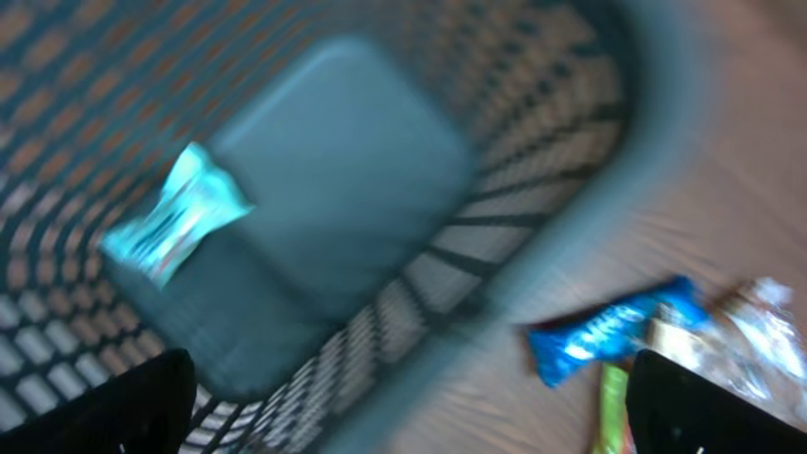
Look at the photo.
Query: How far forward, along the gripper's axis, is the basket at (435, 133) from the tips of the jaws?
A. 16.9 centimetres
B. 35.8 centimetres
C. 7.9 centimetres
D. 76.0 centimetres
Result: B. 35.8 centimetres
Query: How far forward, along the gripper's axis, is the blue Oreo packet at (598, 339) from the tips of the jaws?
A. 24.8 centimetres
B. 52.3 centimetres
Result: A. 24.8 centimetres
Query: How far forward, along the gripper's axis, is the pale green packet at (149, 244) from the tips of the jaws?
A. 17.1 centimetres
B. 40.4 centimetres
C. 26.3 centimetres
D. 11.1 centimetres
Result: C. 26.3 centimetres
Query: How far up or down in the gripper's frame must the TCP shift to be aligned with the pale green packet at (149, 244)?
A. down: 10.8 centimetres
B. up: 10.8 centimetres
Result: A. down: 10.8 centimetres
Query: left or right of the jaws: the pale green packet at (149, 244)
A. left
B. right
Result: A. left
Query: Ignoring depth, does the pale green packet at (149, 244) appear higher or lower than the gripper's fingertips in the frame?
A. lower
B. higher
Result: B. higher
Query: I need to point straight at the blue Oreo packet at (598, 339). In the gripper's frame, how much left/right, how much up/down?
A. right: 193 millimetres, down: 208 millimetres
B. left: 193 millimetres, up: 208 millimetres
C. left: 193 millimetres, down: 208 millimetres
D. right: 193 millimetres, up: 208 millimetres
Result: A. right: 193 millimetres, down: 208 millimetres
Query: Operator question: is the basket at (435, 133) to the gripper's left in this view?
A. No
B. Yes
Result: A. No
